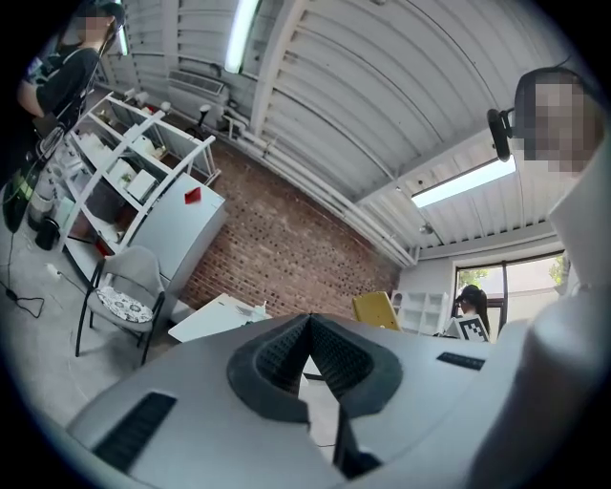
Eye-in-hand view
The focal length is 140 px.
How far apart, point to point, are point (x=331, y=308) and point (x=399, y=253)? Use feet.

5.9ft.

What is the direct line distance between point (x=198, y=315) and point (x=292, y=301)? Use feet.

4.8ft.

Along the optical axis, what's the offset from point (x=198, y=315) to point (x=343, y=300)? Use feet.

5.5ft.

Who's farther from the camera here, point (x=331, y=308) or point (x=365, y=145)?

Point (x=331, y=308).

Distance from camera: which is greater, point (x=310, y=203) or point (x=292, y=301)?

Point (x=310, y=203).

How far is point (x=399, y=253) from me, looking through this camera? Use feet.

8.8ft.

